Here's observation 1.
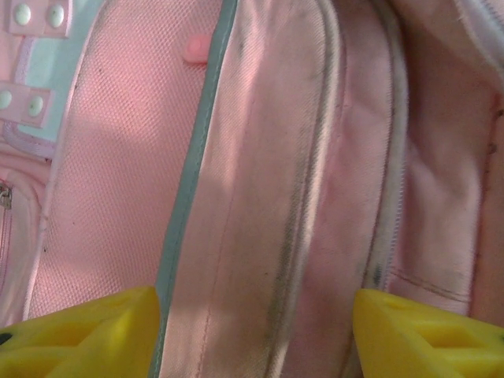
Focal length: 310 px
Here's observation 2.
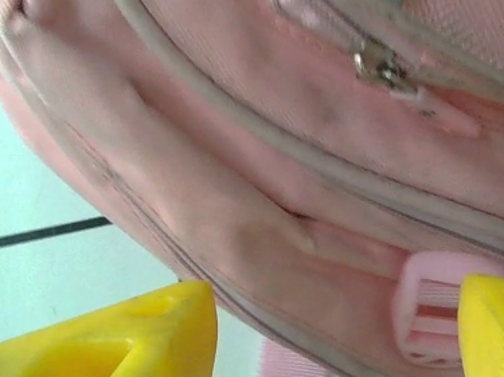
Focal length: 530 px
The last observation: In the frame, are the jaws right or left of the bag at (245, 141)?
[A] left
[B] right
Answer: [B]
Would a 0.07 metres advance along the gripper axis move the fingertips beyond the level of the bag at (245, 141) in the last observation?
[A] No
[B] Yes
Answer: [B]
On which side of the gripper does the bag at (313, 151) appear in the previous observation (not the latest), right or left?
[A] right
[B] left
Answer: [A]
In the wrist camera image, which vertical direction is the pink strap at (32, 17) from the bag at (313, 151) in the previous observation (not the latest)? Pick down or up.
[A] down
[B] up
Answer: [B]
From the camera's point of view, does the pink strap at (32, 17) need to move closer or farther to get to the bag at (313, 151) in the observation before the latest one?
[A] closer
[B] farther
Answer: [A]
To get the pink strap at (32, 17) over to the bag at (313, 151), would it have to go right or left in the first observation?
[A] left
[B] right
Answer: [B]
